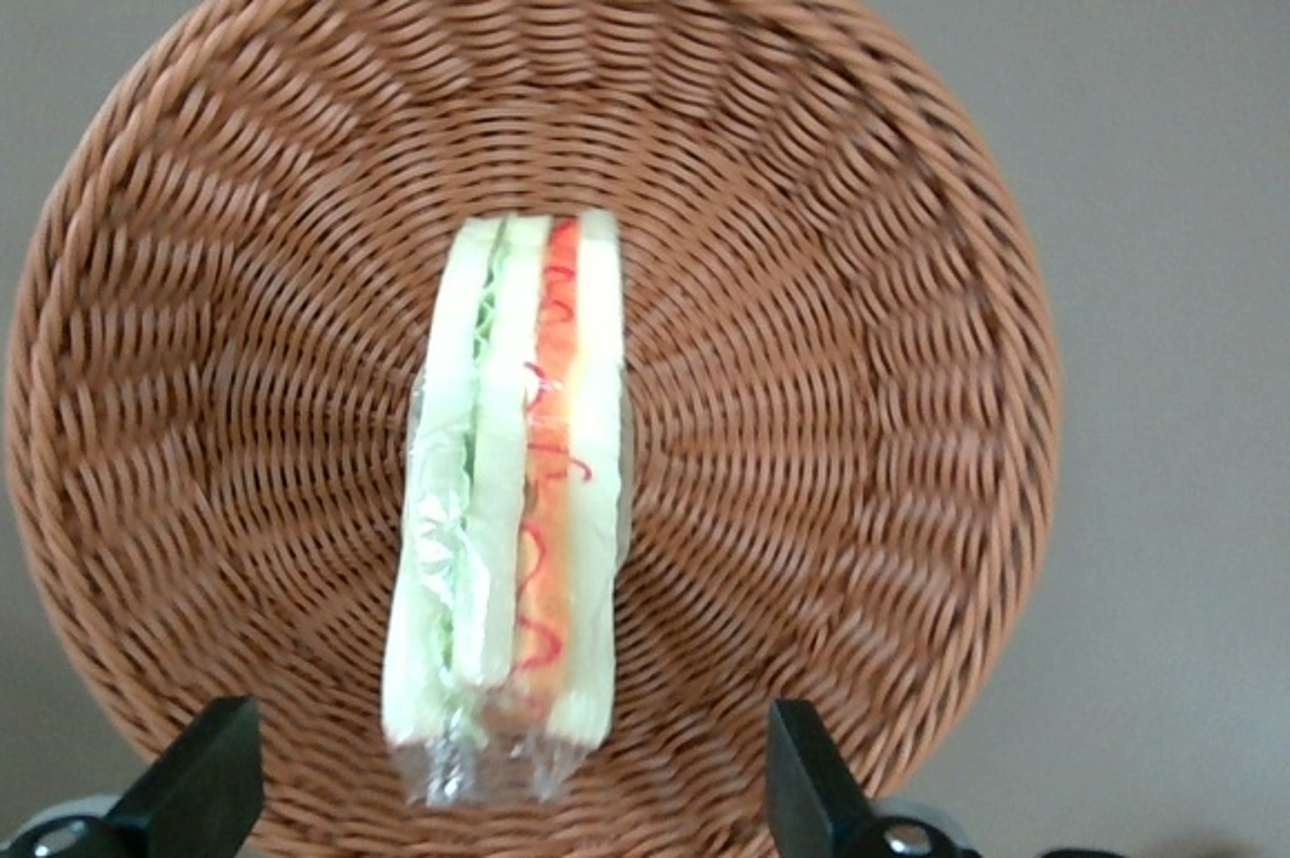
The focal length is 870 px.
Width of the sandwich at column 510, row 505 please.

2.0 inches

